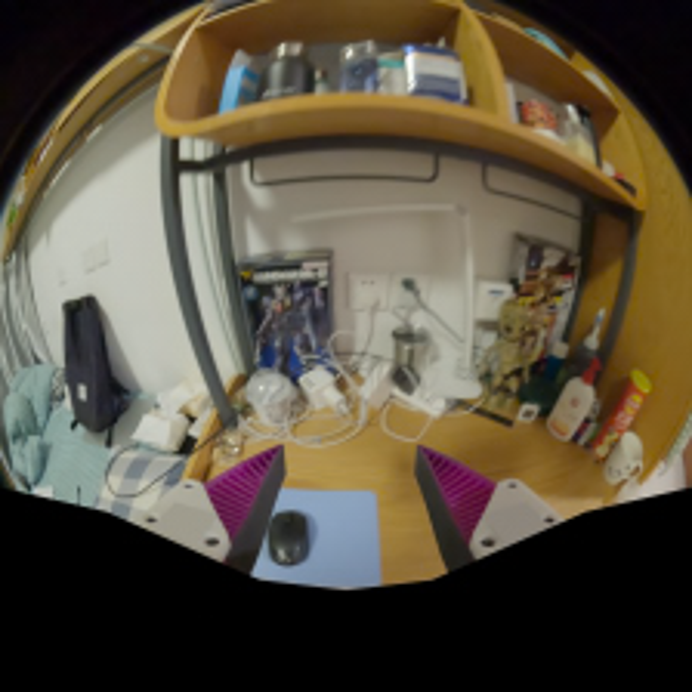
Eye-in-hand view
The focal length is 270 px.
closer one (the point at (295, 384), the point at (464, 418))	The point at (464, 418)
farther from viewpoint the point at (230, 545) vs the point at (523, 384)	The point at (523, 384)
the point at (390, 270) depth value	57.1 cm
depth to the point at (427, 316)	62.6 cm
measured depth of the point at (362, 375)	65.3 cm
